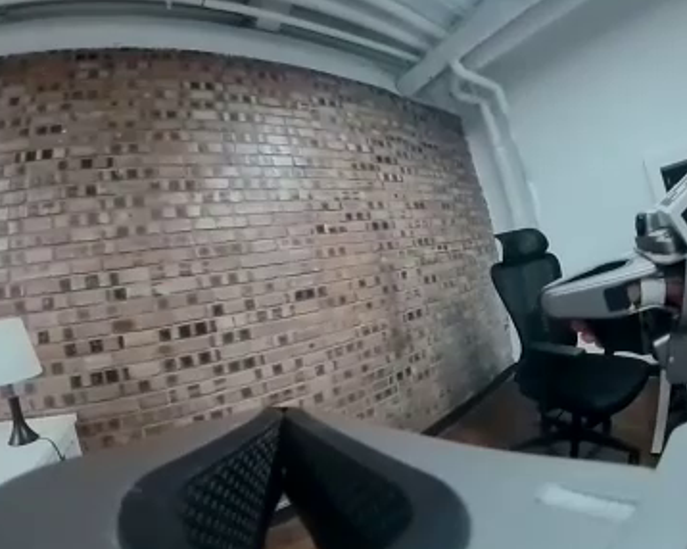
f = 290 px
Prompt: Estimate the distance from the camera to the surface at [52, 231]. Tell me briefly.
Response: The depth of the surface at [52, 231] is 72cm.

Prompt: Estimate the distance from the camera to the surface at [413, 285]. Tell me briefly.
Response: The depth of the surface at [413, 285] is 178cm.

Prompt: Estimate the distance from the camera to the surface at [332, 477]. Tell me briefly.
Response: The depth of the surface at [332, 477] is 8cm.

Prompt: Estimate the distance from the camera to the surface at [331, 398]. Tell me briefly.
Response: The depth of the surface at [331, 398] is 135cm.

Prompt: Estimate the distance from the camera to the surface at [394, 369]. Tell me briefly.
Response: The depth of the surface at [394, 369] is 161cm.

